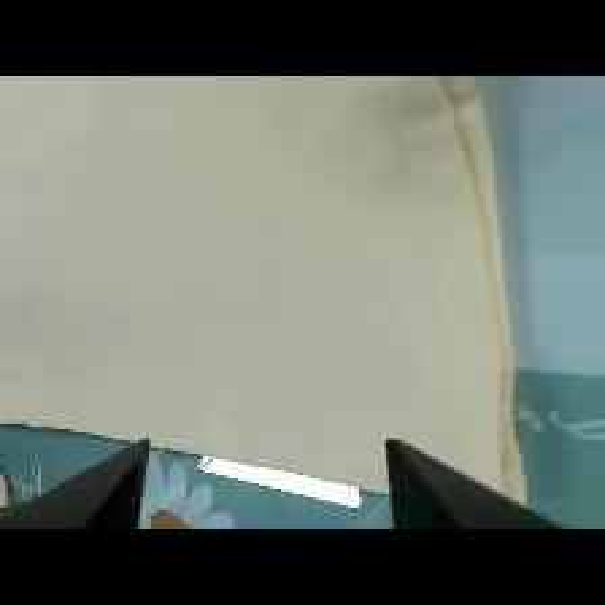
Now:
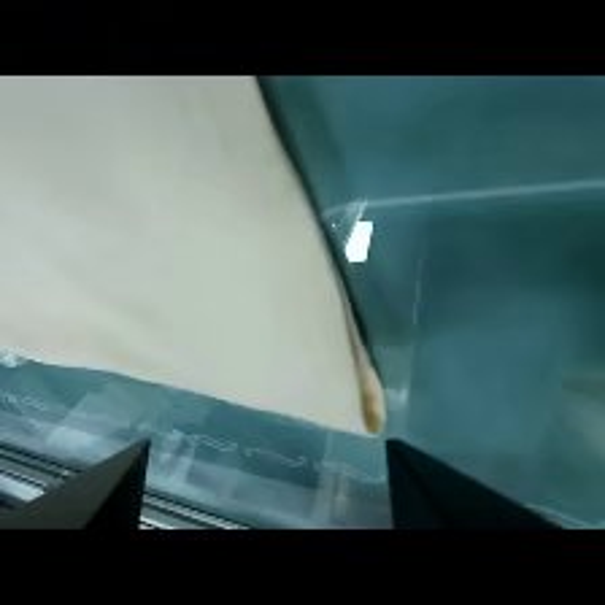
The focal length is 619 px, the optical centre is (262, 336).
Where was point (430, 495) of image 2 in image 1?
on the gripper
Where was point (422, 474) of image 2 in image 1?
on the gripper
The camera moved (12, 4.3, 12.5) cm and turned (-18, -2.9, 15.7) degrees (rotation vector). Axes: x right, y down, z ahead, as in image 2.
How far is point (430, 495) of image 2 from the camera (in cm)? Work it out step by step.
Same point in image 1: it moves with the camera, so can't triangulate
Depth by eye ≈ 15.8 cm
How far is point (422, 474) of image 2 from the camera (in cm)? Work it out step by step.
Same point in image 1: it moves with the camera, so can't triangulate
Depth by eye ≈ 16.6 cm
